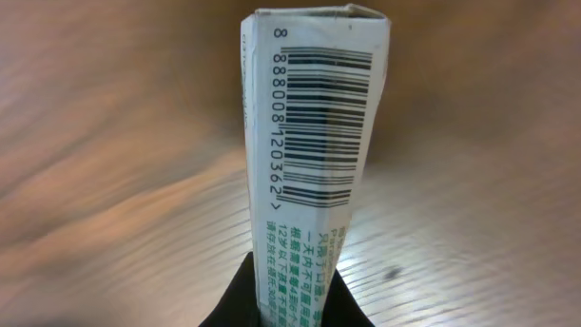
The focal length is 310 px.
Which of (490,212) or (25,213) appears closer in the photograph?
(490,212)

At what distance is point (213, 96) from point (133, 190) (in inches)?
2.28

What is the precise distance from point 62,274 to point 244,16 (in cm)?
15.7

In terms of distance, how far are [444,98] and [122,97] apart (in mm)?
125

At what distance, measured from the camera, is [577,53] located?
100 millimetres

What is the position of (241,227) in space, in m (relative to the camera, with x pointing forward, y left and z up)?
(0.135, 0.022, -0.028)

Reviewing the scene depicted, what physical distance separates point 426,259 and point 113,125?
14.2 cm

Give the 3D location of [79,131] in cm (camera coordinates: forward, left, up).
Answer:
(13.3, 9.2, 1.4)

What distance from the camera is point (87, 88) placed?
127 mm

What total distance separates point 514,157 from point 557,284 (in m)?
0.056

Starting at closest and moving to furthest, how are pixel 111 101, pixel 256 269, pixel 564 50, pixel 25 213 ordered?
pixel 256 269
pixel 564 50
pixel 111 101
pixel 25 213

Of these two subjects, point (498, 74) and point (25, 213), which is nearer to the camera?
point (498, 74)

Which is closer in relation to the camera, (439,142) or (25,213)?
(439,142)

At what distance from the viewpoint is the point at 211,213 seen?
0.442 feet

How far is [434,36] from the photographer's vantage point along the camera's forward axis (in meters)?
0.104

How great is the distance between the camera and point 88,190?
0.460ft

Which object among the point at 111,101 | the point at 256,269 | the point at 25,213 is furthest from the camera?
the point at 25,213

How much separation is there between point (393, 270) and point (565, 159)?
0.244 ft

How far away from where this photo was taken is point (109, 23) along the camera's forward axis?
0.386 ft

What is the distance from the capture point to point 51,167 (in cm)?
14.0

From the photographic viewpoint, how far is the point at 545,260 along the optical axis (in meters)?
0.119

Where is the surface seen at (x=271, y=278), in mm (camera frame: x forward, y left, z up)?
(62, 4, -23)

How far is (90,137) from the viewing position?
0.133m
